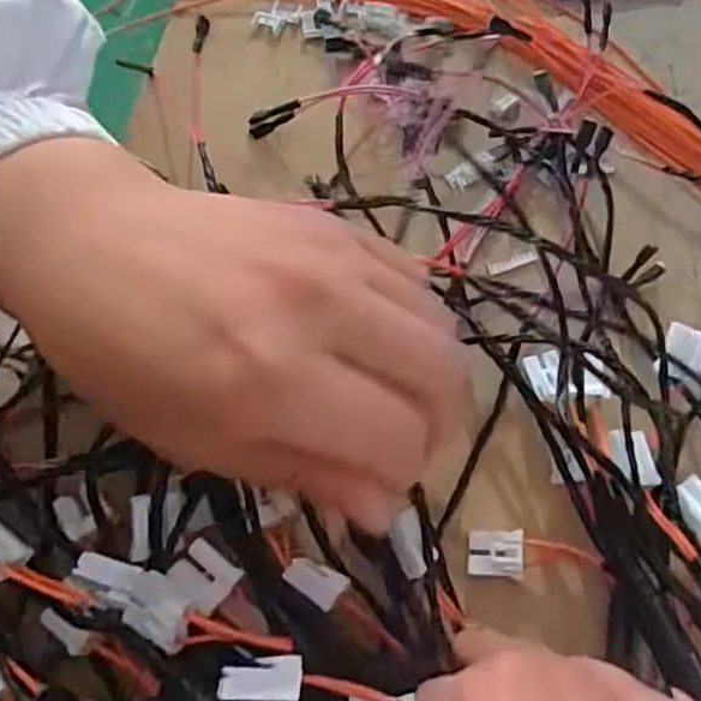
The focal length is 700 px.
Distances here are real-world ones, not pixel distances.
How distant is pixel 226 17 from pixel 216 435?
210mm

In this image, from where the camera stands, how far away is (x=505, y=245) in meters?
0.260

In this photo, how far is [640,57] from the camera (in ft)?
0.900

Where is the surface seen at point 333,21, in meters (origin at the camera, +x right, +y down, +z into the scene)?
(-0.007, -0.146, 0.292)

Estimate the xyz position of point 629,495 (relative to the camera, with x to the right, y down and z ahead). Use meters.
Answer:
(0.091, 0.045, 0.219)

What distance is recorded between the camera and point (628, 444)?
22.1cm

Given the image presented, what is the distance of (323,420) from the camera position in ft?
0.579

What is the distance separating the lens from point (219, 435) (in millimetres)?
185

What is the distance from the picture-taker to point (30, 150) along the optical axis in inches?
8.39

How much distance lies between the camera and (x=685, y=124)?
0.817 feet

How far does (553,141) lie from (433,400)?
13.6cm

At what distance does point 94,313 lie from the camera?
0.620 ft

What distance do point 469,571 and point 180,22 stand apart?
25.7 cm

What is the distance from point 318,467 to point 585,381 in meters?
0.099

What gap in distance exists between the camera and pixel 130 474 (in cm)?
26.1

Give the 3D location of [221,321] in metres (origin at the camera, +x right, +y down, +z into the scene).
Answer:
(-0.028, -0.009, 0.174)
